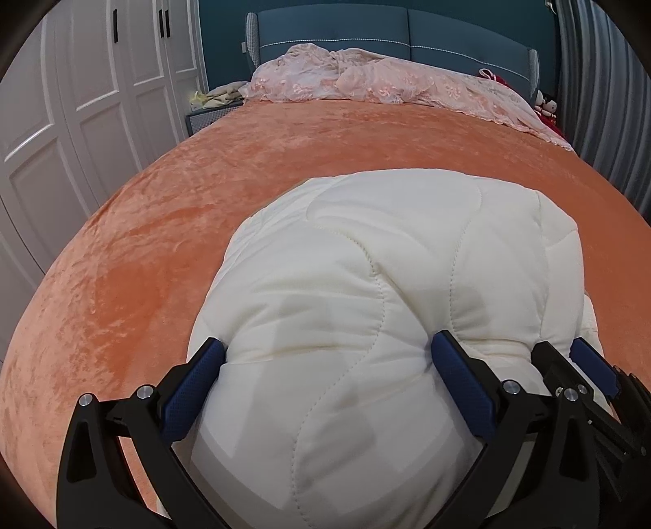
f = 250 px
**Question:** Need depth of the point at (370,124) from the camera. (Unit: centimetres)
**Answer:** Around 55.8 centimetres.

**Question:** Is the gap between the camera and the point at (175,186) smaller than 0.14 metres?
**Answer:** No.

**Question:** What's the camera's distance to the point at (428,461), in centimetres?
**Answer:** Around 6.4 centimetres.

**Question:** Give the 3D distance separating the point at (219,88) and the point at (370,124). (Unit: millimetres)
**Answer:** Around 1294 millimetres.

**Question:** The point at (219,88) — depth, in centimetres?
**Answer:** Around 121.1 centimetres.

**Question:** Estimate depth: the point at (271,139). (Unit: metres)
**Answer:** Around 0.482 metres.

